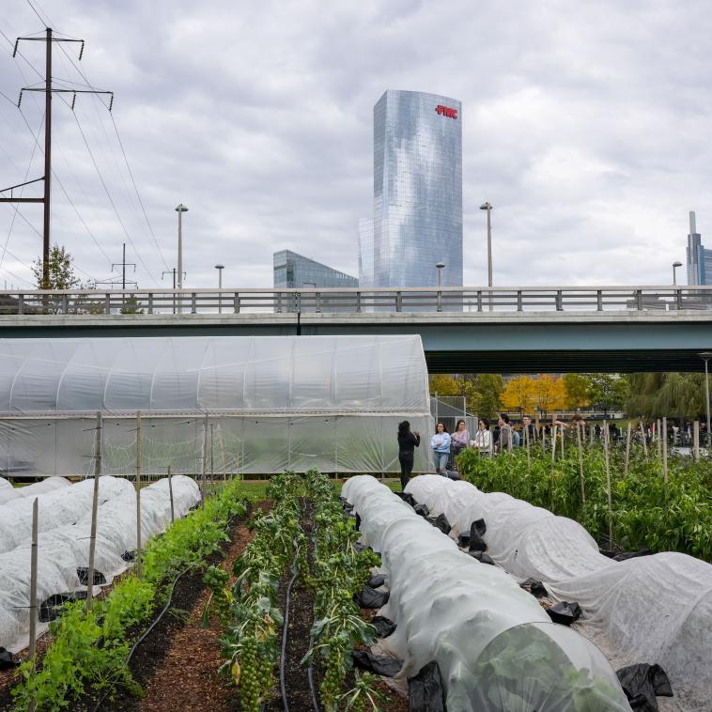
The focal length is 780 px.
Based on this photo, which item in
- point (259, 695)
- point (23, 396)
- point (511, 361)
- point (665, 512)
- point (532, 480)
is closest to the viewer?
point (259, 695)

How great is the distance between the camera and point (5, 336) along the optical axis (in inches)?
1103

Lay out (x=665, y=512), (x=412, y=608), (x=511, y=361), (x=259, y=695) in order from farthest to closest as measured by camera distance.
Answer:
1. (x=511, y=361)
2. (x=665, y=512)
3. (x=412, y=608)
4. (x=259, y=695)

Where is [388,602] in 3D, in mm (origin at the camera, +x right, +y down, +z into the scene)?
(329, 2504, 7891)

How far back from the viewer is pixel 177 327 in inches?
1091

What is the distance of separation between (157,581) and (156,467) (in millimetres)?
13560

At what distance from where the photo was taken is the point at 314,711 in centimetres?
573

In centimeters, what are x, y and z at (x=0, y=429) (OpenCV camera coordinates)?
(-979, 203, 2139)

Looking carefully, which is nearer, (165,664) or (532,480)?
(165,664)

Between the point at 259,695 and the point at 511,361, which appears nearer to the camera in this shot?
the point at 259,695

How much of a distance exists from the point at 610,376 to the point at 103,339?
5567 centimetres

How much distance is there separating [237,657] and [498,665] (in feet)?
6.34

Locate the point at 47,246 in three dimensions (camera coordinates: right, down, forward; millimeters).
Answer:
(-12405, -4399, 31234)

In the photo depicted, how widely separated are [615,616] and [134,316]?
22.7 meters

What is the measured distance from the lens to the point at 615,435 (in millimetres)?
30391

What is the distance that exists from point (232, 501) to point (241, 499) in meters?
2.06

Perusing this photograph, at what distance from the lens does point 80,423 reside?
70.3ft

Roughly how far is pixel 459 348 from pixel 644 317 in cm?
647

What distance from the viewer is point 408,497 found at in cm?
1534

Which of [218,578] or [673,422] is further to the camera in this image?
[673,422]

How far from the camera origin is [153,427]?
21.4 metres

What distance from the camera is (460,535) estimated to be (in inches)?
452

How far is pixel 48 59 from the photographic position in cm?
3319
